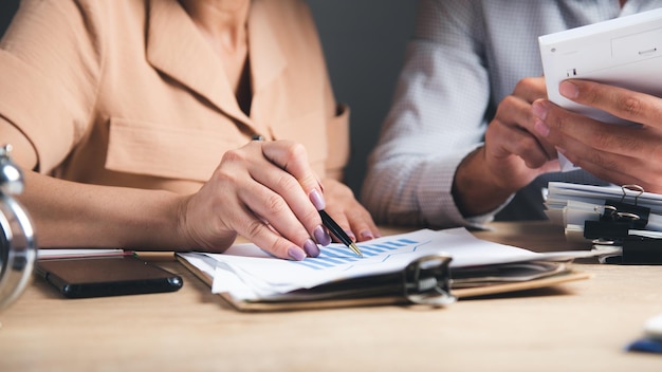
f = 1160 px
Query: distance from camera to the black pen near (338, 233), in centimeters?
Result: about 105.9 cm
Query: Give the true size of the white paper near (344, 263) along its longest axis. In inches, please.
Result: about 13.9 in
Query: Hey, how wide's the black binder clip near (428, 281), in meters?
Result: about 0.038 m
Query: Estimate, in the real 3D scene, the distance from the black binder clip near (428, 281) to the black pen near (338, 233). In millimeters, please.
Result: about 177 mm
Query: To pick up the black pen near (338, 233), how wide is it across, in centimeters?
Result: about 0.8 cm
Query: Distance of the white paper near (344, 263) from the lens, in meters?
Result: about 1.001 m
